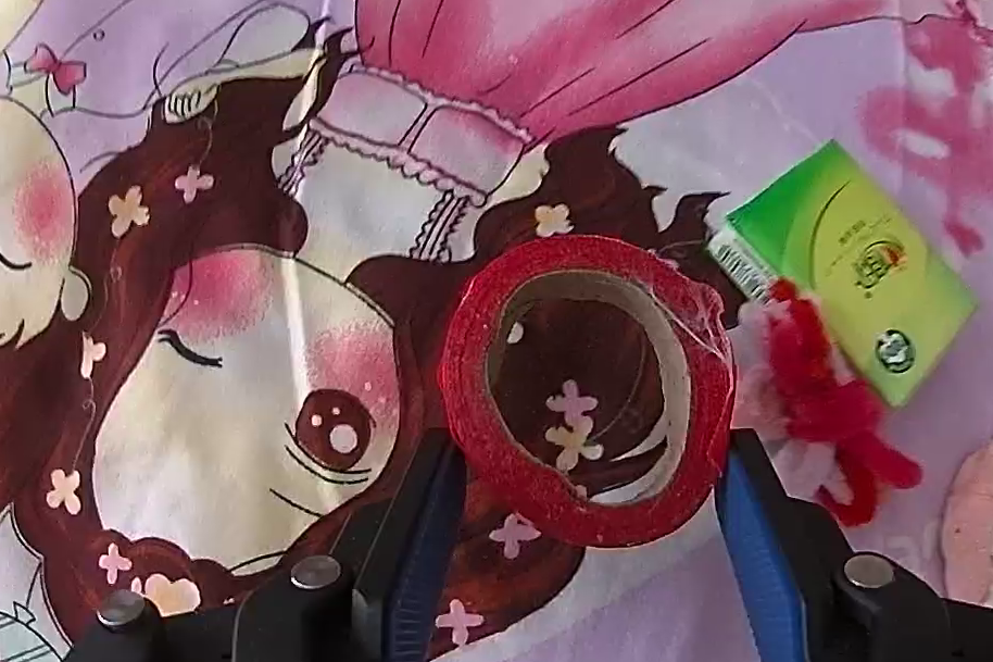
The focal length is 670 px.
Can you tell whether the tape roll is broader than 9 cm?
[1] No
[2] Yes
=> 1
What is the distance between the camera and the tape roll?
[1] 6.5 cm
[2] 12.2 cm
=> 2
